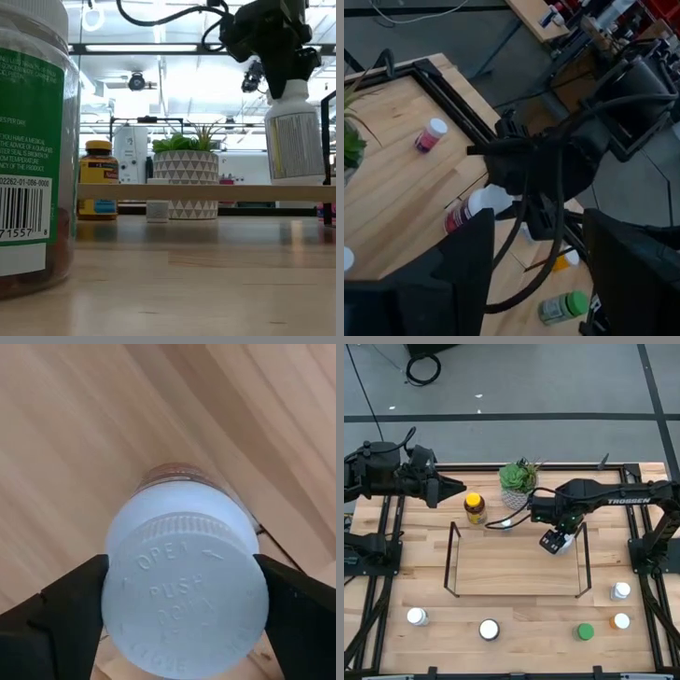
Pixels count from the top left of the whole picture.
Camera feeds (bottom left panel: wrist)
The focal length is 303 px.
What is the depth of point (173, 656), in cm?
9.5
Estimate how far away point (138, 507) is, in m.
0.115
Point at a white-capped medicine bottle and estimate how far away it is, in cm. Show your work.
Location: (183, 592)
Endpoints: (109, 565), (264, 577)
Apparent size = √((264 - 109)² + (577 - 565)²) = 155 px
Real size ≈ 4.6 cm
Distance = focal length × real size / apparent size = 303 × 4.6 / 155 = 9.0 cm
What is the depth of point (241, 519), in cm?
11.3
